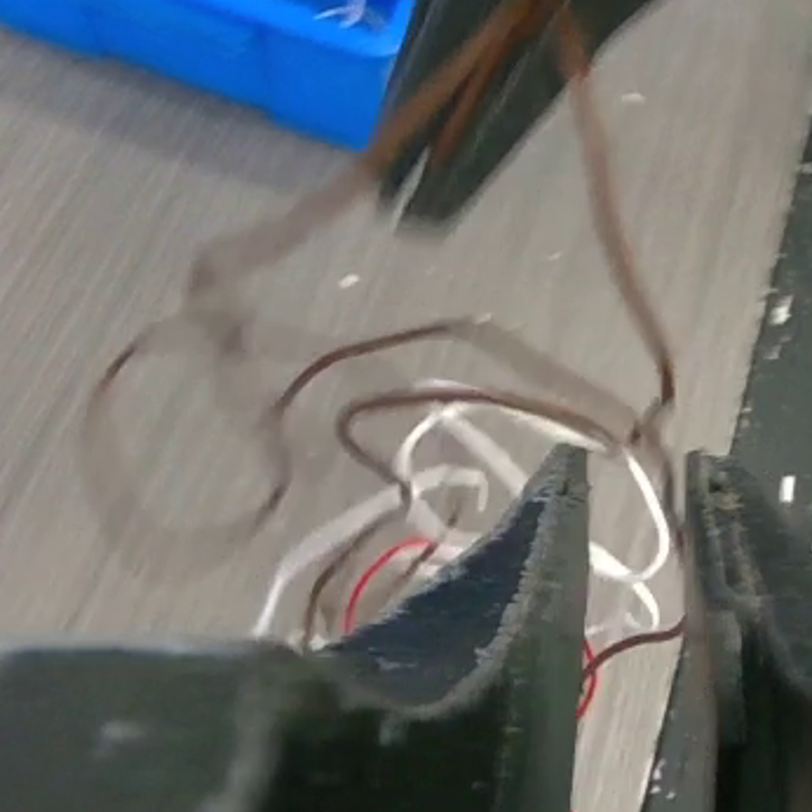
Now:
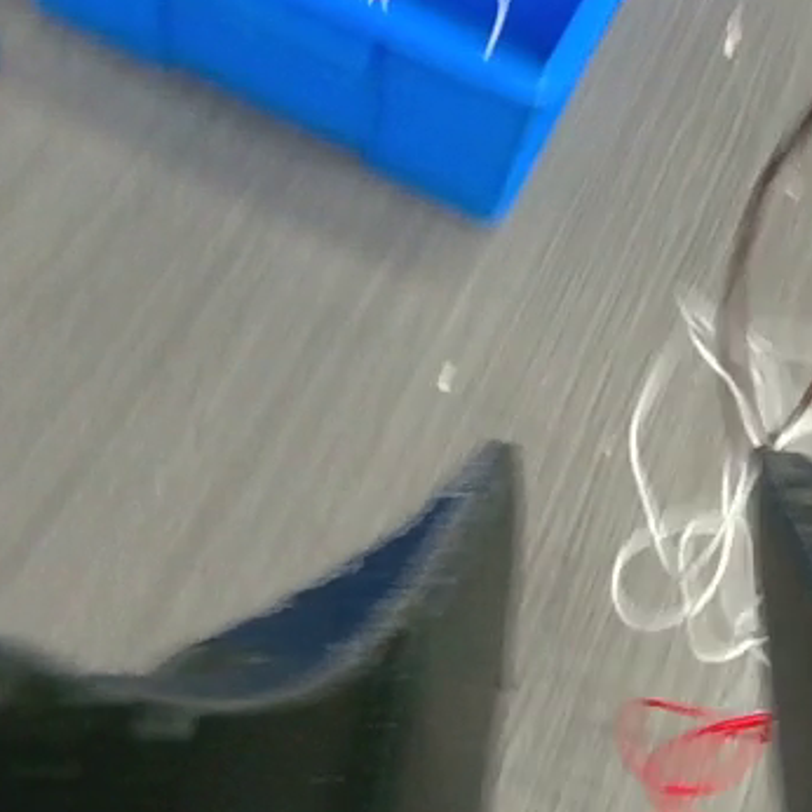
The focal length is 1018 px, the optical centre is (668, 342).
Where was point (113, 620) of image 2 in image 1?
[119, 473]
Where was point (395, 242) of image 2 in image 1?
[301, 178]
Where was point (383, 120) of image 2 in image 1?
[276, 83]
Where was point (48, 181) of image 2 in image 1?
[24, 160]
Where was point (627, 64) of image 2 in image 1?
hidden
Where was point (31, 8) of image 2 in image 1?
out of view
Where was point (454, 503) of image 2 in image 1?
on the gripper
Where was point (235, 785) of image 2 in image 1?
on the gripper
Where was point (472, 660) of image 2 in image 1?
on the gripper
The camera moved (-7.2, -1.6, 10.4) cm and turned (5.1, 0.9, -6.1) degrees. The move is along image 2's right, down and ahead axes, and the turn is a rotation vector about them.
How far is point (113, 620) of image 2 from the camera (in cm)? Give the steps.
In image 1: (119, 473)
Lens distortion: small
Corrected for the turn = (119, 473) rotated by (-5.1, -0.9, 6.1) degrees = (75, 506)
Shift in y = 506 − 620 = -114 px
Pixels from centre = 506 − 342 = 164 px
Depth = (focal length × move down − pixels from centre × move ahead) ÷ shift = (1018 × (-1.6) − 164 × 10.4) ÷ (-114) = (-1628.8 − 1705.6) ÷ (-114) = -3334.4 ÷ (-114) = 29.2 cm
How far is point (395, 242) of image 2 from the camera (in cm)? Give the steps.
In image 1: (301, 178)
Lens distortion: small
Corrected for the turn = (301, 178) rotated by (-5.1, -0.9, 6.1) degrees = (302, 231)
Shift in x = 302 − 395 = -93 px
Pixels from centre = 302 − 668 = -366 px
Depth = (focal length × move right − pixels from centre × move ahead) ÷ shift = (1018 × (-7.2) − (-366) × 10.4) ÷ (-93) = (-7329.6 − (-3806.4)) ÷ (-93) = -3523.2 ÷ (-93) = 37.9 cm
